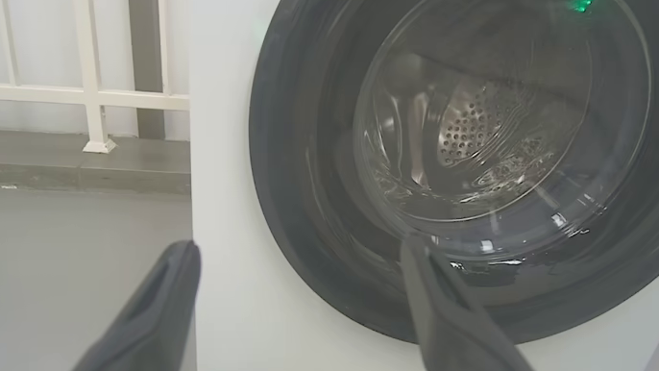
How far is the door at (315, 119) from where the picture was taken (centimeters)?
40.2 cm.

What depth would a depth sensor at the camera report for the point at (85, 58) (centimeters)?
105.4 cm.

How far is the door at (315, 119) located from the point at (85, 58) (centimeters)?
88.1 cm.

